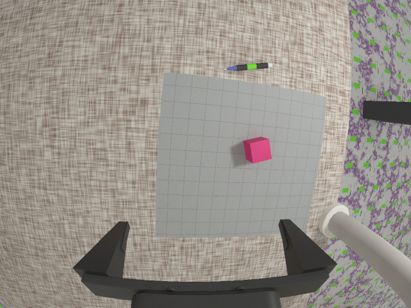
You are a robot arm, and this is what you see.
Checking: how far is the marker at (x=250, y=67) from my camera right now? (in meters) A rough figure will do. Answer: 0.41 meters
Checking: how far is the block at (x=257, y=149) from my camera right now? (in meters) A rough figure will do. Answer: 0.41 meters
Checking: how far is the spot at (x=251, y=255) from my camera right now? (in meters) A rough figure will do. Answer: 0.50 meters
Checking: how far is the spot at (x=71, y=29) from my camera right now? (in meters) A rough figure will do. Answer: 0.35 meters
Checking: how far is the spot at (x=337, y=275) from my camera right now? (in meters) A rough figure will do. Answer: 1.76 meters
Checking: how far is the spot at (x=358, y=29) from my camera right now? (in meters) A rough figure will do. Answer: 1.35 meters
